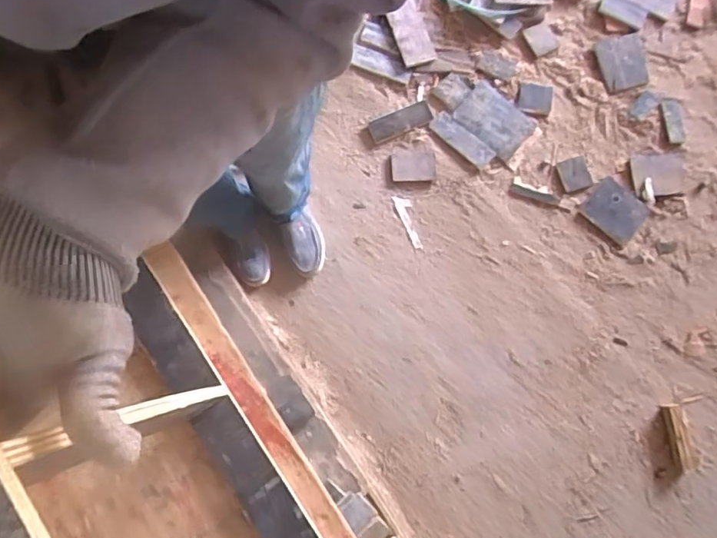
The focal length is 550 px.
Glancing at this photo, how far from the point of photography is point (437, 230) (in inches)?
57.31

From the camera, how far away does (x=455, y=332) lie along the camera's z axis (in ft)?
4.68

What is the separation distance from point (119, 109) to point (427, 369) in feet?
3.94

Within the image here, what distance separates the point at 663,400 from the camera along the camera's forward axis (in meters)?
1.40

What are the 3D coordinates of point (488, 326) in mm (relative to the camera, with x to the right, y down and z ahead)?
(334, 146, 1426)

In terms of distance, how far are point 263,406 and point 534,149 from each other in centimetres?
105.0

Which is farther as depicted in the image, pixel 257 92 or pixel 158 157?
pixel 257 92

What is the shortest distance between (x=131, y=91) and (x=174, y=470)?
1.937 feet

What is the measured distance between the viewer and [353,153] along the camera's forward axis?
4.845 ft

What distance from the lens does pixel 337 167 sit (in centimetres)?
148.3

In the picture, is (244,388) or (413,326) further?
(413,326)

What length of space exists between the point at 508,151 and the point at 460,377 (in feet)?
2.00

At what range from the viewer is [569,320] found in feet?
4.65

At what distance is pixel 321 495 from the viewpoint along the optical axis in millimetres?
747

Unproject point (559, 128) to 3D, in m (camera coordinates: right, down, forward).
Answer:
(0.538, -0.376, 1.463)

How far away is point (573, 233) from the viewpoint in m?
1.44

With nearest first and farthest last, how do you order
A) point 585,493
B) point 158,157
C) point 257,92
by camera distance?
point 158,157 < point 257,92 < point 585,493

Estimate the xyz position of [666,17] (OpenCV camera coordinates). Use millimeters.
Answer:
(799, -653, 1402)

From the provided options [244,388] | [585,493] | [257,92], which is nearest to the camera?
[257,92]

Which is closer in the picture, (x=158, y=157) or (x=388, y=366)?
(x=158, y=157)

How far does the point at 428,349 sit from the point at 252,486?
75.9 cm

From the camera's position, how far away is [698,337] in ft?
4.44

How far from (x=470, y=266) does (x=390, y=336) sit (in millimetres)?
281
